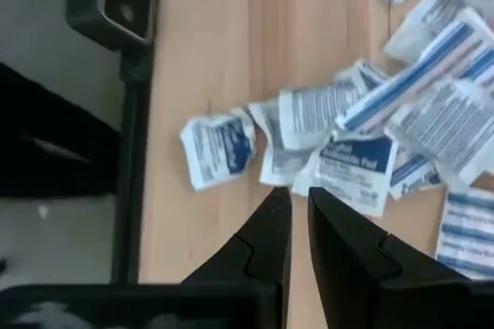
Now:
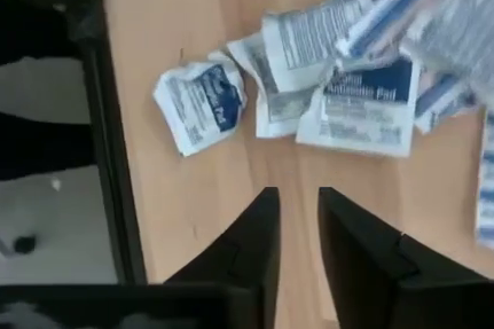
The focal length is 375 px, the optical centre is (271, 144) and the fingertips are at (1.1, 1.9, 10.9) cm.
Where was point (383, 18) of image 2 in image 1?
[374, 104]
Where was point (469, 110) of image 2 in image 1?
[434, 187]
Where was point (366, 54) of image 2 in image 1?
[357, 130]
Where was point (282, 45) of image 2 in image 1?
[292, 112]
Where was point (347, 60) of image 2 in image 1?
[342, 132]
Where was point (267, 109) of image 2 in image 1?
[272, 161]
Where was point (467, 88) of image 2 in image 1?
[433, 169]
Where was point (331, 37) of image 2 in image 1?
[332, 112]
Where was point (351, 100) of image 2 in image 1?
[340, 164]
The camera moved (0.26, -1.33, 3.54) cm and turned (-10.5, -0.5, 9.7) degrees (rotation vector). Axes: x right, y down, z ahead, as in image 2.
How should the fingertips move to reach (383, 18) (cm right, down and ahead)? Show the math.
In image 1: (374, 104)
Lens distortion: small
Without the rotation = (374, 104) rotated by (10.5, 0.5, -9.7) degrees = (367, 14)
Parallax in x = 367 - 383 = -16 px
Pixels from centre = 367 - 271 = 96 px
Depth = (focal length * move right - pixels from centre * move ahead) / parallax = (375 * 0.26 - 96 * 3.54) / (-16) = (97.5 - 339.84) / (-16) = -242.34 / (-16) = 15.1 cm
Right of the camera = (x - centre x) * depth / focal length = (383 - 271) * 15.1 / 375 = 4.5 cm
Down from the camera = (y - centre y) * depth / focal length = (18 - 144) * 15.1 / 375 = -5.1 cm
Offset = (right, down, depth) - fingertips = (4.5, -5.1, 15.1) - (1.1, 1.9, 10.9) = (3.4, -7.0, 4.2) cm
Between the fingers? no
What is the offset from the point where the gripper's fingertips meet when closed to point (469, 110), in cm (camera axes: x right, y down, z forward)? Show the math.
In image 1: (434, 187)
Lens distortion: small
Without the rotation = (434, 187) rotated by (10.5, 0.5, -9.7) degrees = (437, 90)
Parallax in x = 437 - 469 = -32 px
Pixels from centre = 437 - 271 = 166 px
Depth = (focal length * move right - pixels from centre * move ahead) / parallax = (375 * 0.26 - 166 * 3.54) / (-32) = (97.5 - 587.64) / (-32) = -490.14 / (-32) = 15.3 cm
Right of the camera = (x - centre x) * depth / focal length = (469 - 271) * 15.3 / 375 = 8.1 cm
Down from the camera = (y - centre y) * depth / focal length = (110 - 144) * 15.3 / 375 = -1.4 cm
Offset = (right, down, depth) - fingertips = (8.1, -1.4, 15.3) - (1.1, 1.9, 10.9) = (7.0, -3.3, 4.4) cm
Between the fingers? no
